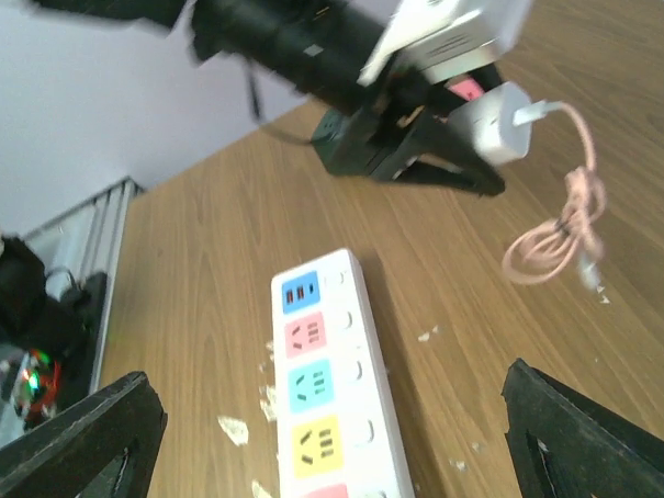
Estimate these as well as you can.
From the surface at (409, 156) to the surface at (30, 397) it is 463 mm.
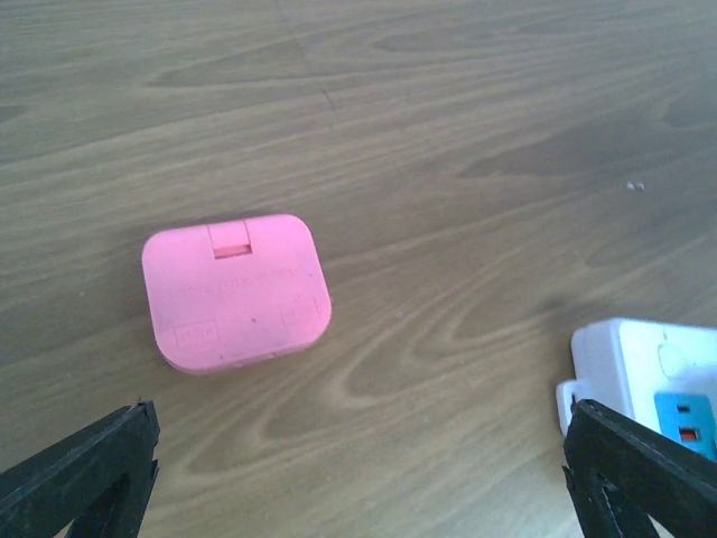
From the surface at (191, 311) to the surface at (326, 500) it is 86 mm.
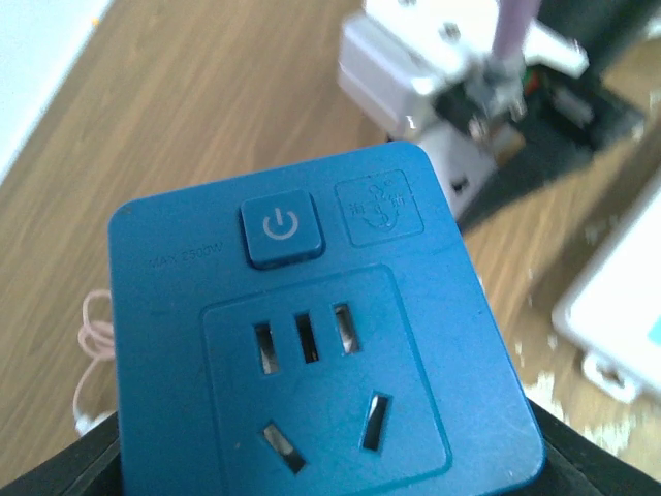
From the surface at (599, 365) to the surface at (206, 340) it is 223 mm.
